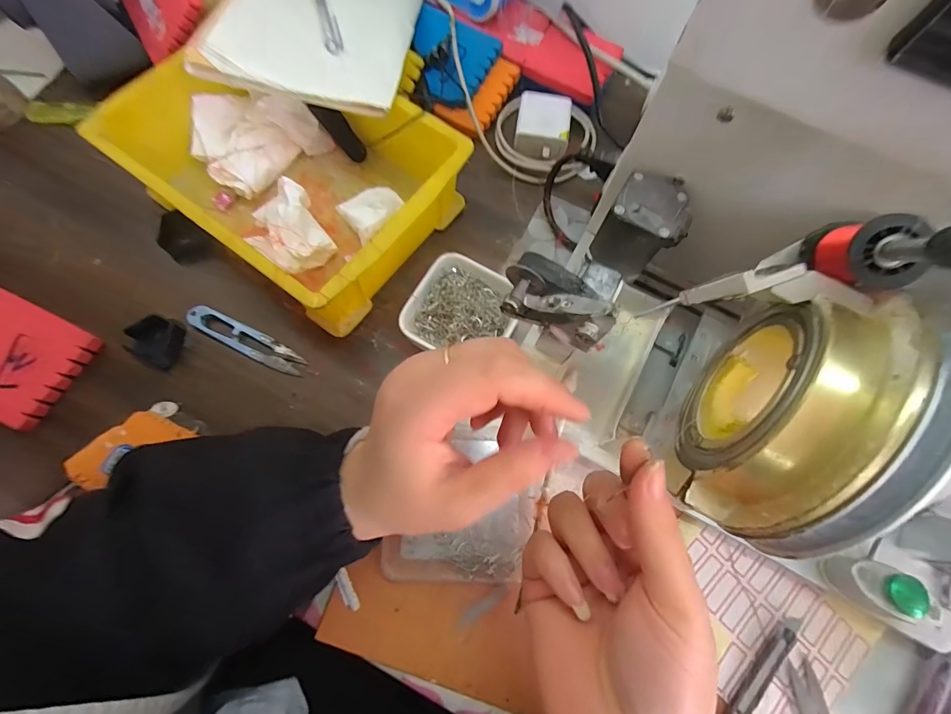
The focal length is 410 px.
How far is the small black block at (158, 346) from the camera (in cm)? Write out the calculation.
Edge pixels: (123, 330), (183, 349)
True size ~ 5.0 cm
Size in the image = sqrt((183 - 123)**2 + (349 - 330)**2) = 63 px
Distance from the camera = focal length * true size / size in the image = 410 * 5.0 / 63 = 32.5 cm
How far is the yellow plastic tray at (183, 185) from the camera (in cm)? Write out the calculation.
Edge pixels: (148, 71), (404, 265)
True size ~ 25.9 cm
Size in the image = sqrt((404 - 148)**2 + (265 - 71)**2) = 321 px
Distance from the camera = focal length * true size / size in the image = 410 * 25.9 / 321 = 33.1 cm
